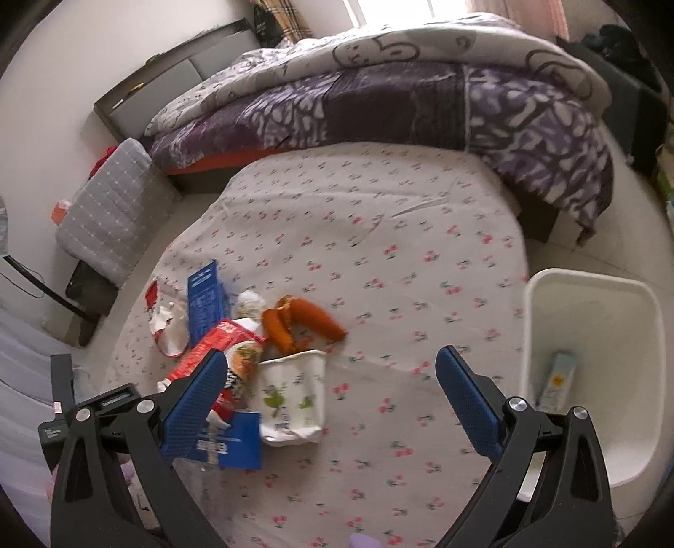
the white floral wrapper at pixel (x=295, y=392) further than 11 cm from cam
Yes
the blue box at pixel (x=204, y=295) further than 64 cm from cam
No
the torn red packet at pixel (x=162, y=320) further than 10 cm from cam
Yes
the purple quilt at pixel (x=421, y=96) further than 20 cm from cam
Yes
the white bin at pixel (x=543, y=303) further than 12 cm from cam
Yes
the blue flat pack at pixel (x=231, y=443) further than 38 cm from cam
No
How far from the camera would you say the spot at (x=388, y=179) is?
33.3 cm
